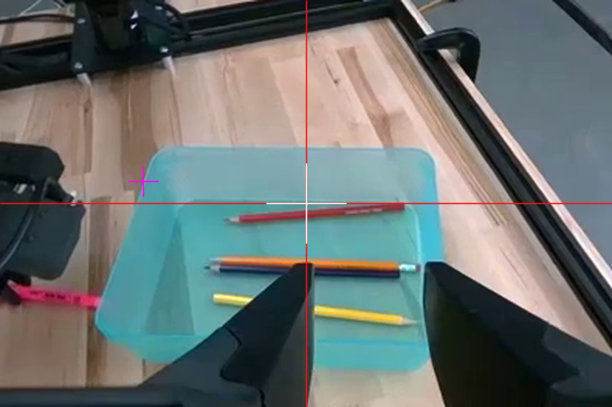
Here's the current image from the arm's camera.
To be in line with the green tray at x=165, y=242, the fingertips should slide 164 millimetres left.
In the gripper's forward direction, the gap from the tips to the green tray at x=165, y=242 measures 329 millimetres.
